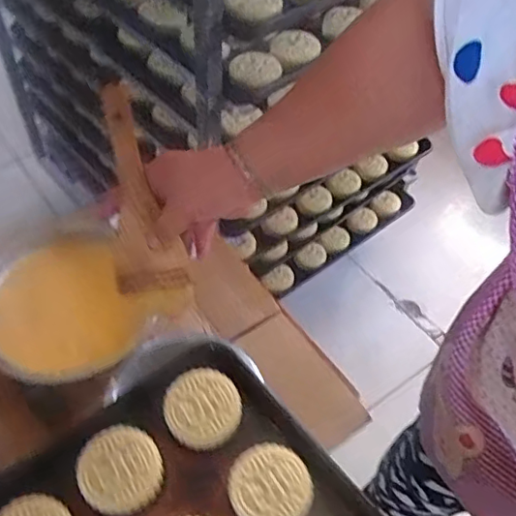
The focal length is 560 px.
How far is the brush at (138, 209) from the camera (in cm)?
53.1
